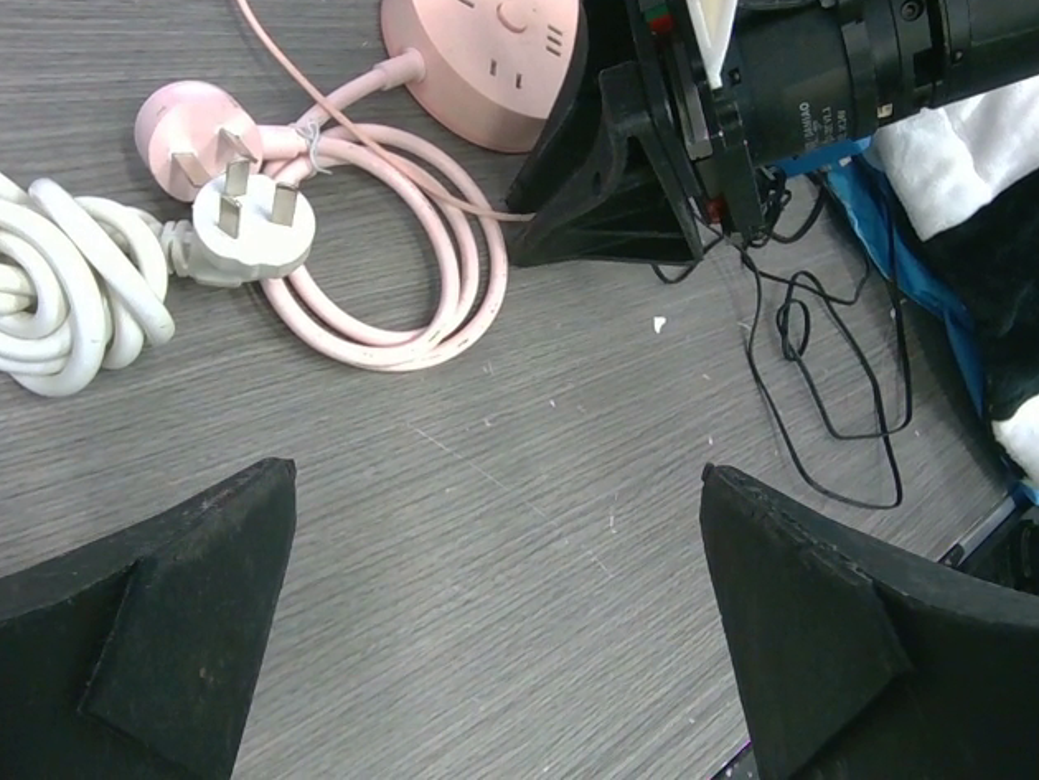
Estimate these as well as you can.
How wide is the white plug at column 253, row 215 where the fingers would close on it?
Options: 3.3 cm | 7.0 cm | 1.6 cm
3.3 cm

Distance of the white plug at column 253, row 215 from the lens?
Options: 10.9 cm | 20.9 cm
20.9 cm

